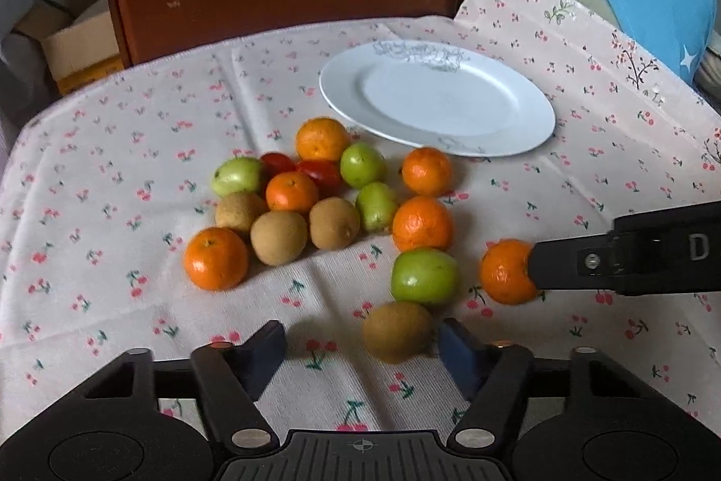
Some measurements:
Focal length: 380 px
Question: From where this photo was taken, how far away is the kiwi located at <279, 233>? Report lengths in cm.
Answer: 18.5 cm.

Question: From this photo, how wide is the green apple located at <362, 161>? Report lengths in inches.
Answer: 1.0 in.

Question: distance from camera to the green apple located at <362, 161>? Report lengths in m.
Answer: 0.211 m.

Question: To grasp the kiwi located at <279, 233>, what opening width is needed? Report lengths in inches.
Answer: 1.1 in.

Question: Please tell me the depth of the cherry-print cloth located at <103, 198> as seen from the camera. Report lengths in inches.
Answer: 8.7 in.

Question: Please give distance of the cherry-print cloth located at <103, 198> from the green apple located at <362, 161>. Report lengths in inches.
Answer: 7.2 in.

